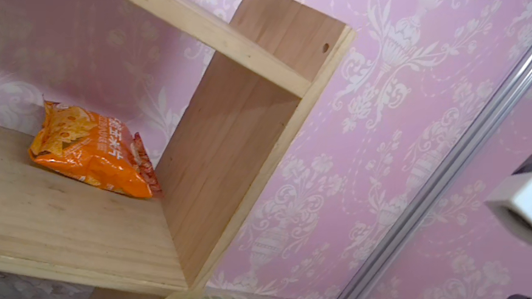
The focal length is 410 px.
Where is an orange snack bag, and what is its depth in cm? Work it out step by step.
Location: (84, 144)
Opposite edges: (38, 132), (152, 167)
Apparent span = √((152 - 38)² + (167 - 132)²) = 119 px
Physical span ≈ 13.6 cm
Depth = focal length · physical span / apparent span = 410 · 13.6 / 119 = 46.9 cm
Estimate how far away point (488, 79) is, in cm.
85.6
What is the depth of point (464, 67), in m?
0.810
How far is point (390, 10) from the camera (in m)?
0.679
